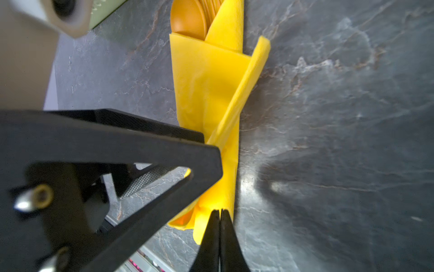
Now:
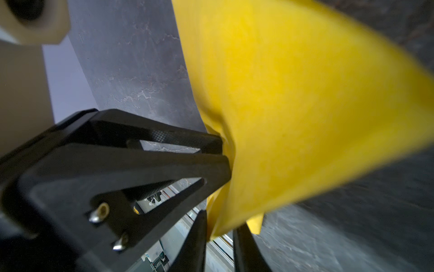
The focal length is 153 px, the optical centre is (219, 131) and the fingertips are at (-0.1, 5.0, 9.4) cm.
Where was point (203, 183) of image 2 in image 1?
[188, 179]
